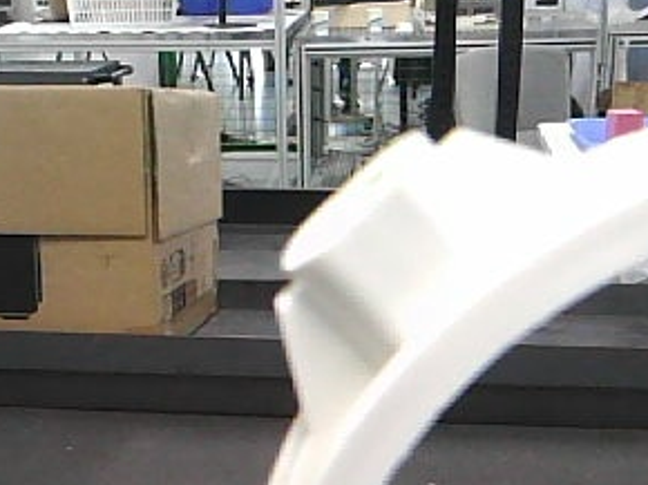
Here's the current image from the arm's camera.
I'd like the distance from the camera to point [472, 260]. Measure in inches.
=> approx. 3.1 in
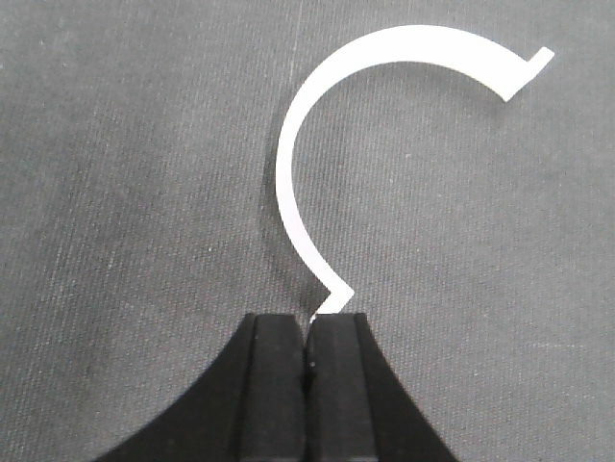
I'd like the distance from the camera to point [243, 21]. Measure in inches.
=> approx. 9.9 in
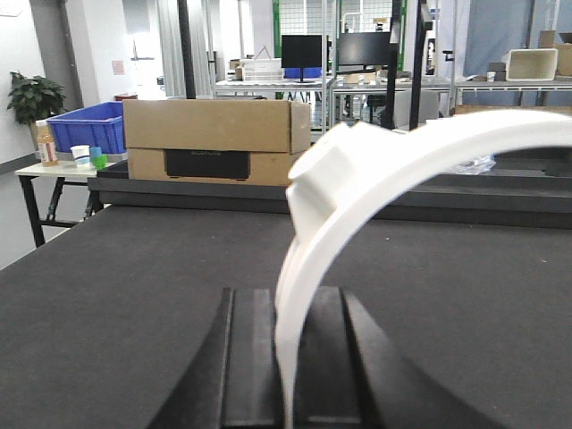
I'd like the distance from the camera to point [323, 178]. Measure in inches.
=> approx. 3.5 in
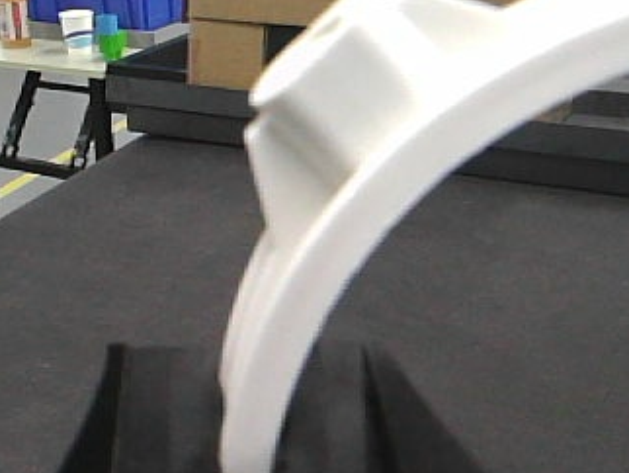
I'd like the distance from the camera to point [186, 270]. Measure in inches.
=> approx. 36.0 in
